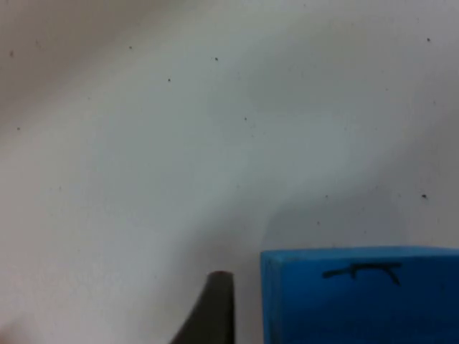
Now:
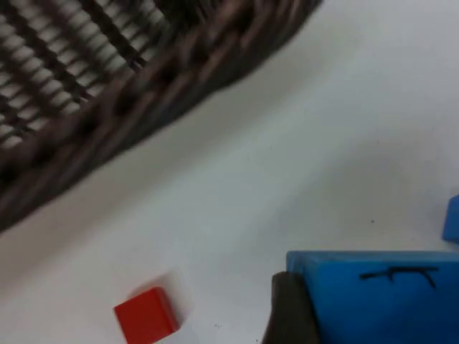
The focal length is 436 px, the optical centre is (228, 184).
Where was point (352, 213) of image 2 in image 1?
[379, 175]
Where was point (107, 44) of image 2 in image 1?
out of view
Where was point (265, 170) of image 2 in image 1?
[196, 94]
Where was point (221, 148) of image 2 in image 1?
[102, 50]
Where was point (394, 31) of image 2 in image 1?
out of view
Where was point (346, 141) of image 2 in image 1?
[361, 25]
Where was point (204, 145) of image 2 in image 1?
[63, 45]
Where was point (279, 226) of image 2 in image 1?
[231, 211]
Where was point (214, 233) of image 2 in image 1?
[95, 233]
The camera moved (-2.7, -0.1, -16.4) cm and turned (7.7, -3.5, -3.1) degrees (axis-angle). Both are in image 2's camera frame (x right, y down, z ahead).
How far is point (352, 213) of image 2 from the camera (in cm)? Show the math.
In image 1: (379, 175)
Lens distortion: small
Corrected for the turn = (379, 175) rotated by (-7.7, 3.5, 3.1) degrees = (409, 243)
Parallax in x = 409 − 352 = 57 px
Pixels from centre = 409 − 228 = 181 px
Depth = (focal length × move right − pixels from centre × move ahead) ÷ parallax = (436 × (-2.7) − 181 × (-16.4)) ÷ 57 = (-1177.2 − (-2968.4)) ÷ 57 = 1791.2 ÷ 57 = 31.4 cm
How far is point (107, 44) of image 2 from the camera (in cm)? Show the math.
In image 1: out of view, so can't triangulate
Depth ≈ 30.3 cm
